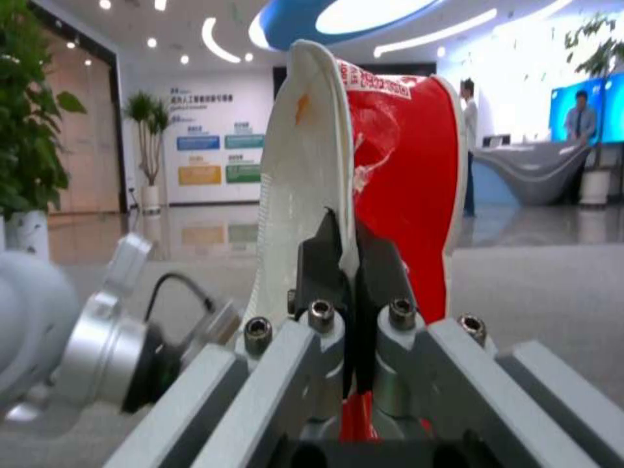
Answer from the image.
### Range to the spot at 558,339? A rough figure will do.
Depth: 50 inches.

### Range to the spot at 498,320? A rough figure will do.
Depth: 57 inches.

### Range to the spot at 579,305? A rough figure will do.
Depth: 61 inches.

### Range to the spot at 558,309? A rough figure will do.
Depth: 60 inches.

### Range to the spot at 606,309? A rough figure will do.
Depth: 60 inches.

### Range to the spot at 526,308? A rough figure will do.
Depth: 61 inches.

